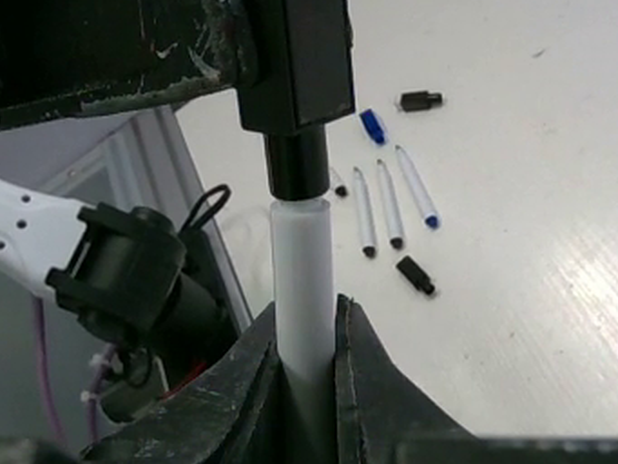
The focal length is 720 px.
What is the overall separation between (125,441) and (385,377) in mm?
38

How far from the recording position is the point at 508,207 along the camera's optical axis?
514mm

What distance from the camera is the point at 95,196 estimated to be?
2.455 ft

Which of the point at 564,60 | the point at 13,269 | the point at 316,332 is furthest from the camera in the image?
the point at 564,60

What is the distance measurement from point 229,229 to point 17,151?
279 mm

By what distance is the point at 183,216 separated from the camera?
671 millimetres

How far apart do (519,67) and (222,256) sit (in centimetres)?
29.7

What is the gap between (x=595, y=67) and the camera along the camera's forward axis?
0.537 m

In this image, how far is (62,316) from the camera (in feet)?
2.254

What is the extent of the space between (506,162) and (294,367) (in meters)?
0.456

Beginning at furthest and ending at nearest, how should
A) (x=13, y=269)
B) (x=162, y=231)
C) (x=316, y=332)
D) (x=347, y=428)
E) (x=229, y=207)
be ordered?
(x=229, y=207) > (x=162, y=231) > (x=13, y=269) > (x=316, y=332) > (x=347, y=428)

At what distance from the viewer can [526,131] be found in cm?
53.9

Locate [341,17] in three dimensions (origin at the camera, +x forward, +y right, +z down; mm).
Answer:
(94, 4, -28)

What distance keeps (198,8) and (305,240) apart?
1.37 inches

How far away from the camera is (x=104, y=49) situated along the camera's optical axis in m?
0.111

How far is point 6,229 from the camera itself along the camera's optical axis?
460 millimetres

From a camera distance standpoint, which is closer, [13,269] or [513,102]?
[13,269]

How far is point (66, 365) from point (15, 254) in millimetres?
225

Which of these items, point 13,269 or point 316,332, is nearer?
point 316,332

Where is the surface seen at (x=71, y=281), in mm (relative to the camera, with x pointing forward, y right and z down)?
(461, -151, 32)

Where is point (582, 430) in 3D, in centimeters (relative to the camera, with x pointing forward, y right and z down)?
(41.8, 16.4, 11.9)

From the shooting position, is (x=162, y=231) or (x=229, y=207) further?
(x=229, y=207)

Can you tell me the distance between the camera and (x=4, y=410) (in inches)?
26.00
